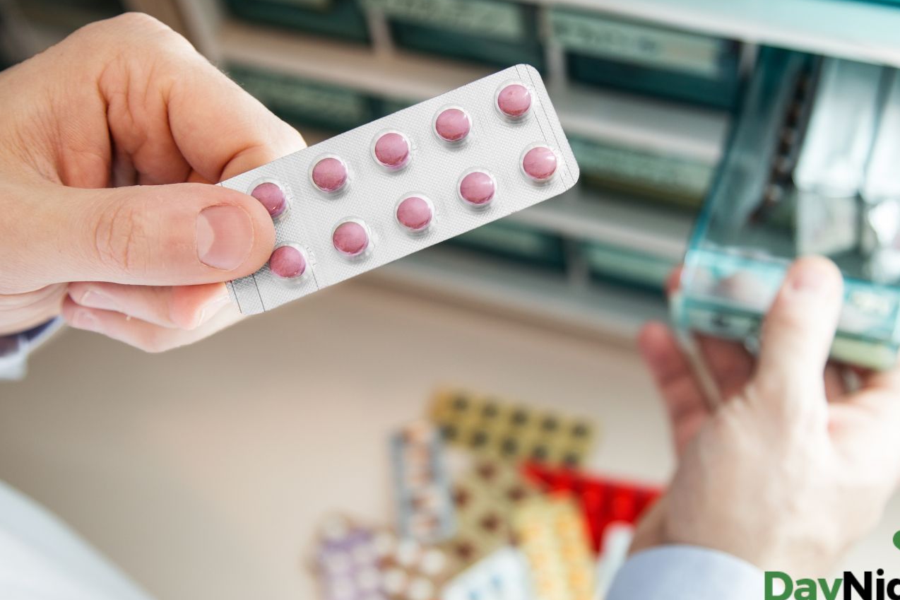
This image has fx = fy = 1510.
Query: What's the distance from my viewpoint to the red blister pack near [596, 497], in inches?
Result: 25.6 inches
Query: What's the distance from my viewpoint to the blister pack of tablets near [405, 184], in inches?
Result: 16.4 inches
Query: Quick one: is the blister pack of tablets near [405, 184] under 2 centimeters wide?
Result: no
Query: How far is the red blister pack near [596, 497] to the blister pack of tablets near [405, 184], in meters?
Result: 0.268 meters
